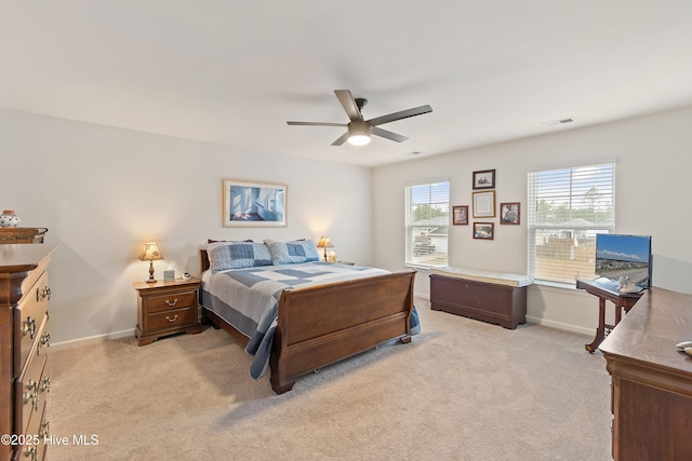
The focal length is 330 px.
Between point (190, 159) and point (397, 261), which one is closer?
point (190, 159)

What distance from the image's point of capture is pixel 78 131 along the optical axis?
11.4 ft

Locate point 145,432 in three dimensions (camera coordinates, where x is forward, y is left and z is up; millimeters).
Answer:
(2064, 1274, -1284)

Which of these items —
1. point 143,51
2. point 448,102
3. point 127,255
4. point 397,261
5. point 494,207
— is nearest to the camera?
point 143,51

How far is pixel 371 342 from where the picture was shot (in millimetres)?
3195

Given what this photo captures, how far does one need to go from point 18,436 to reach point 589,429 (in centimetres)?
286

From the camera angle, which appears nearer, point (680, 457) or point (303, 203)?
point (680, 457)

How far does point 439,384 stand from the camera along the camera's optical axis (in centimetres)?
265

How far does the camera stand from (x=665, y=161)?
3.28m

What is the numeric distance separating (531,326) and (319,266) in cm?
281

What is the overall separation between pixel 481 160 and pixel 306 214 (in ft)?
9.27

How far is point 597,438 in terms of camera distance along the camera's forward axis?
6.51 ft

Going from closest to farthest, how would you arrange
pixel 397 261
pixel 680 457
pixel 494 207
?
pixel 680 457 < pixel 494 207 < pixel 397 261

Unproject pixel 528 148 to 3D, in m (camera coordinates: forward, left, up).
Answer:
(4.27, -2.39, 1.08)

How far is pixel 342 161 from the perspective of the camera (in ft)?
18.7

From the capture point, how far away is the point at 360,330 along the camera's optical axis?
3.08 meters

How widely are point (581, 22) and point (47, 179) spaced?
4.69 m

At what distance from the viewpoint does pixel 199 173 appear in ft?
14.1

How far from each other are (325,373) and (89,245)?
2.94 m

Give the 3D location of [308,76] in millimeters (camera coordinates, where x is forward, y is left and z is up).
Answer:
(2455, 282, 1168)

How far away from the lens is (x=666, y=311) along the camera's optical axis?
5.28 feet

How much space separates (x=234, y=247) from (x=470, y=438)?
3283 millimetres

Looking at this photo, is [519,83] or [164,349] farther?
[164,349]
